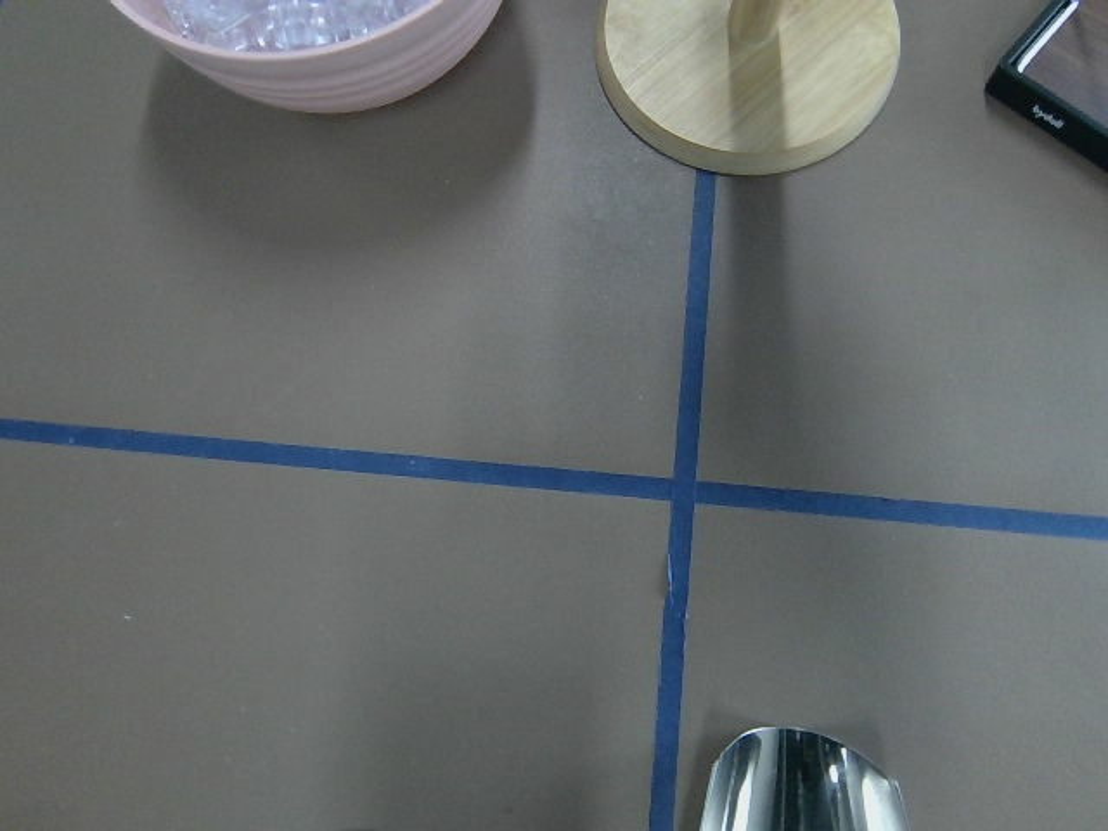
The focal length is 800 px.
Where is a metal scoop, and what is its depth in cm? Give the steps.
Pixel: (783, 778)
Edge pixels: (710, 779), (890, 779)
Size in pixels = 890 - 710 = 180 px
Real size ≈ 7.1 cm
Distance = focal length * real size / size in pixels = 800 * 7.1 / 180 = 31.6 cm
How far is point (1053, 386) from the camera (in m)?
0.357
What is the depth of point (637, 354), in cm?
37.2
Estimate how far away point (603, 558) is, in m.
0.351
